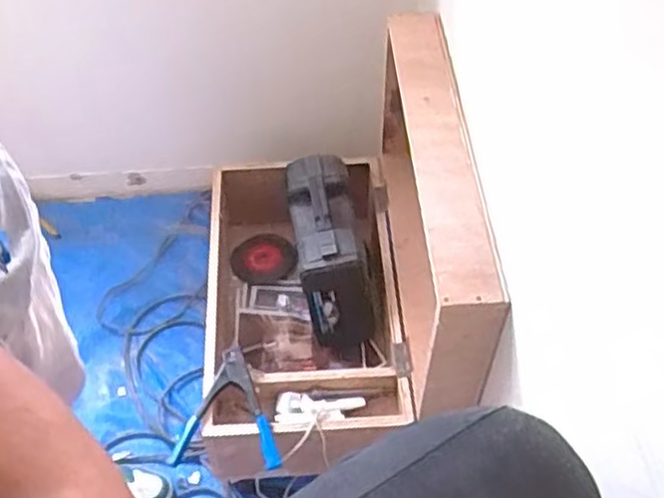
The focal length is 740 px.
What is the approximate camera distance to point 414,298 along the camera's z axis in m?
1.403

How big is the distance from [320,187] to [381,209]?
14.6 centimetres

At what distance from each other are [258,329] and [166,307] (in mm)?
331

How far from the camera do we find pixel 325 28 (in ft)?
5.929

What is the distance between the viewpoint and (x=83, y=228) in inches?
75.16

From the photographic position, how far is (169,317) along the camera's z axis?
5.935 ft

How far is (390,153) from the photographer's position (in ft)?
5.430

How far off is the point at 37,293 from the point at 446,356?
1.927ft

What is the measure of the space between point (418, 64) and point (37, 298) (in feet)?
2.409

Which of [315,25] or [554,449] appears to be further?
[315,25]

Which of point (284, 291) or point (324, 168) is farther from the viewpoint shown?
point (284, 291)

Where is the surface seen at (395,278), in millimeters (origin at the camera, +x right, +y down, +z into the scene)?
(125, 58, 1460)

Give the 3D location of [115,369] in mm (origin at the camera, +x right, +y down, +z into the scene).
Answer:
(-526, 292, 1787)

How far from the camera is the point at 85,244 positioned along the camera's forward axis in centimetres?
190.2

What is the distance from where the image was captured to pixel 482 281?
102.3cm

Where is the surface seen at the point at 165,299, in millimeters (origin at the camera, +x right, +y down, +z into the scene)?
(-417, 126, 1837)

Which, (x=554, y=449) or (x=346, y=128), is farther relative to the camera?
(x=346, y=128)

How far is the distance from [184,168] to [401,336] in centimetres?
88.0

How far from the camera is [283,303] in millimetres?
1686

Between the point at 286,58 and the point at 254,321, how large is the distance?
26.53 inches

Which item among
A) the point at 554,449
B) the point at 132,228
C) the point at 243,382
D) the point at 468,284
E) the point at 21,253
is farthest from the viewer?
the point at 132,228

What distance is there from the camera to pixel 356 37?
184.5cm

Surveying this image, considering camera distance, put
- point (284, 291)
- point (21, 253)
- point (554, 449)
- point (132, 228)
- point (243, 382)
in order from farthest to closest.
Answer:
point (132, 228) → point (284, 291) → point (243, 382) → point (21, 253) → point (554, 449)
